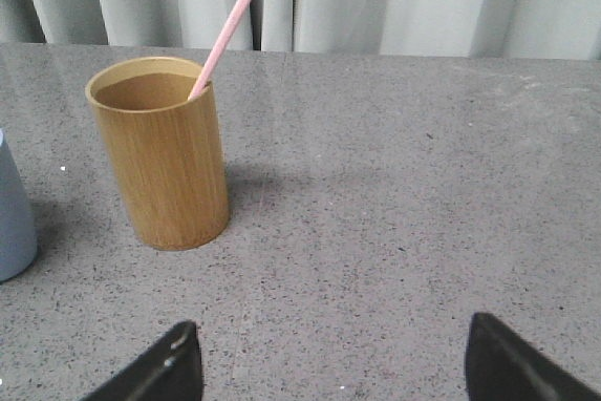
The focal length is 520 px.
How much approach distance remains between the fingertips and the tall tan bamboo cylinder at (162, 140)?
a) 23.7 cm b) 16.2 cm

a

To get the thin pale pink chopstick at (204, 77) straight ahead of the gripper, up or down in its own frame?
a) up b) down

a

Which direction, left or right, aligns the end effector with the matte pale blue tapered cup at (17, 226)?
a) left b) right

a

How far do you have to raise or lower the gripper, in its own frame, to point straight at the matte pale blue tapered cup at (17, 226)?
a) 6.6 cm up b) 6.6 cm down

b

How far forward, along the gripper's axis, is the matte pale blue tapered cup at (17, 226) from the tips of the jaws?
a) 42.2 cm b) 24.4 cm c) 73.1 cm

b

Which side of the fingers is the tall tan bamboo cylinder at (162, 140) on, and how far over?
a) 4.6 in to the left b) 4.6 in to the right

a

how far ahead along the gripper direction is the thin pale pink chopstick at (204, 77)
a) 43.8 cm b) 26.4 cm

b

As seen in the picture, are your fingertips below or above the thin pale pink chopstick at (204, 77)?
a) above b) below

b

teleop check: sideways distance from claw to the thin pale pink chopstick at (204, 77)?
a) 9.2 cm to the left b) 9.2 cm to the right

a

